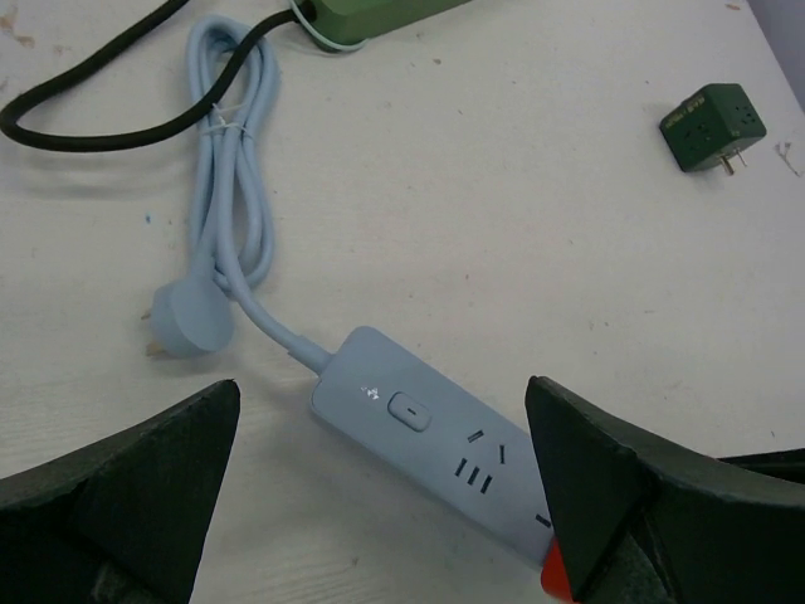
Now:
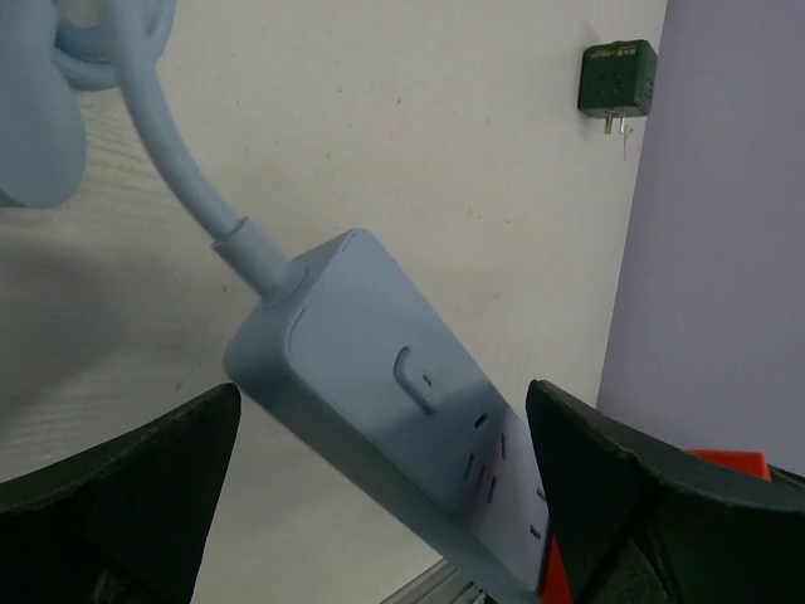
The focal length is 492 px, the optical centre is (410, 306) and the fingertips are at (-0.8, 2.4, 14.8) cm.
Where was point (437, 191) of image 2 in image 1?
[541, 323]
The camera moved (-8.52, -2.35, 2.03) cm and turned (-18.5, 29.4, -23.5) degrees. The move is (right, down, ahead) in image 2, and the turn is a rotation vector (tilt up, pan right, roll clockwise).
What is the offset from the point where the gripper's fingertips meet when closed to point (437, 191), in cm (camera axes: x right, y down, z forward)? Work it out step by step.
Same point in image 1: (541, 323)
Lens distortion: small
With the camera's turn undone = (541, 323) rotated by (18.5, -29.4, 23.5) degrees = (304, 161)
Shift in x = 304 − 437 = -133 px
Pixels from centre = 304 − 410 = -106 px
Depth = (focal length × move right − pixels from centre × move ahead) / shift = (492 × (-8.52) − (-106) × 2.03) / (-133) = (-4191.84 − (-215.18)) / (-133) = -3976.66 / (-133) = 29.9 cm
Right of the camera = (x − centre x) × depth / focal length = (437 − 410) × 29.9 / 492 = 1.6 cm
Down from the camera = (y − centre y) × depth / focal length = (191 − 306) × 29.9 / 492 = -7.0 cm
Offset = (right, down, depth) − fingertips = (1.6, -7.0, 29.9) − (-0.8, 2.4, 14.8) = (2.4, -9.4, 15.1) cm
Is that point where the fingertips would close? no
